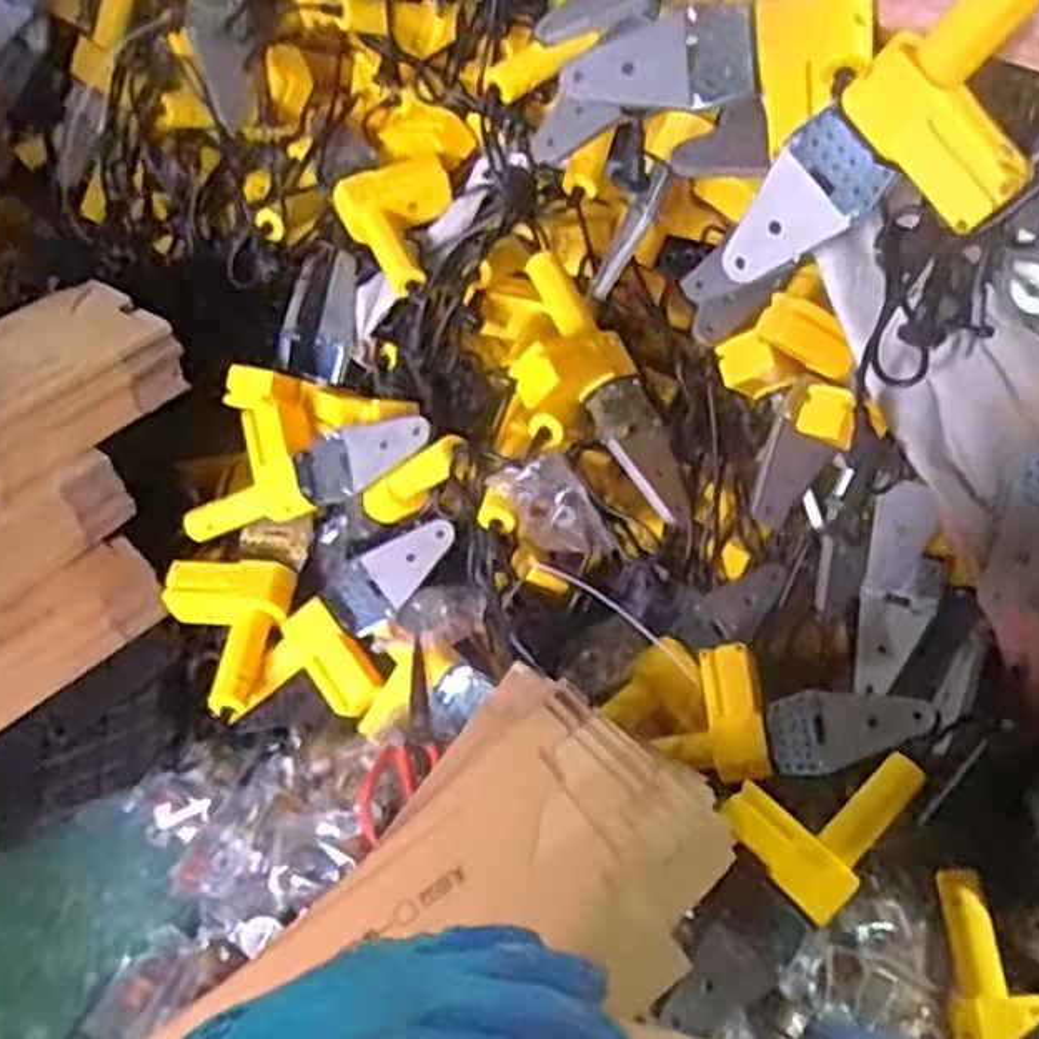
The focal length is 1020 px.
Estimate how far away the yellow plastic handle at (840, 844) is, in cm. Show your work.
Edge pixels: (774, 885), (905, 755)
Real size ≈ 14.9 cm
Apparent size = √((905 - 774)² + (885 - 755)²) = 185 px
Depth = focal length · real size / apparent size = 1020 · 14.9 / 185 = 82.2 cm
